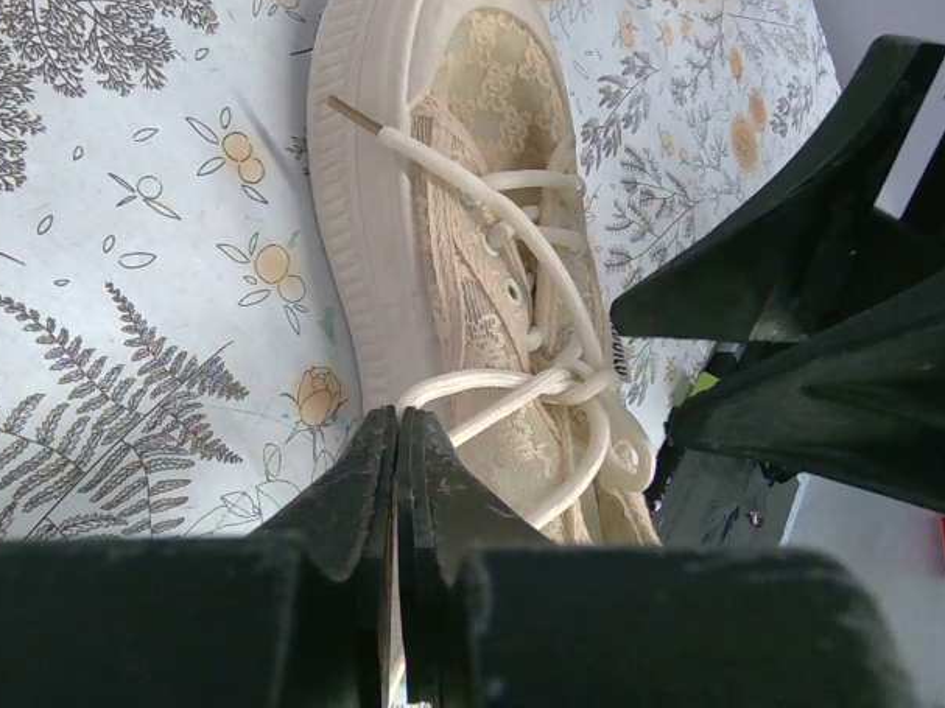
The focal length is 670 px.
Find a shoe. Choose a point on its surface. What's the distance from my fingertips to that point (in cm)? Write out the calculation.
Where the fingertips would meet: pixel (405, 426), depth ≈ 14.9 cm
Shoe: pixel (442, 143), depth ≈ 19.0 cm
Forward = object depth − fingertip depth = 19.0 − 14.9 = 4.1 cm
Right of the fingertips ≈ 1.0 cm
Down from the fingertips ≈ -7.5 cm
Total distance = √(forward² + right² + down²) = √(4.1² + 1.0² + (-7.5)²) = 8.6 cm
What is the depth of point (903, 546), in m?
0.590
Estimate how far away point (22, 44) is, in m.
0.166
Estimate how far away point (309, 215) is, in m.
0.218
